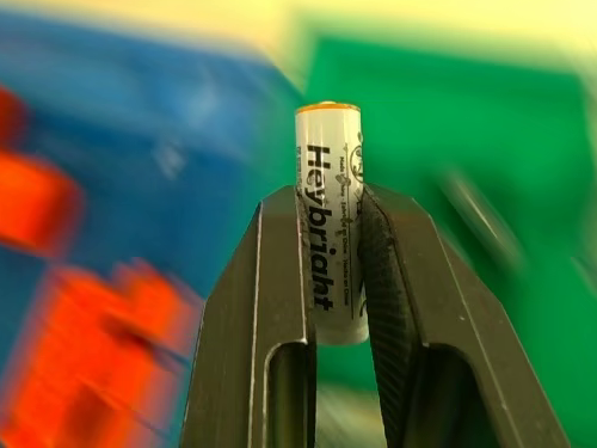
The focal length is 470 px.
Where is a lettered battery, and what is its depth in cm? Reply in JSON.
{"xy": [330, 155], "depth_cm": 8.9}
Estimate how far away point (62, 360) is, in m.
0.169
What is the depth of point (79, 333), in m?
0.172
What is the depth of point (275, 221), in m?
0.076
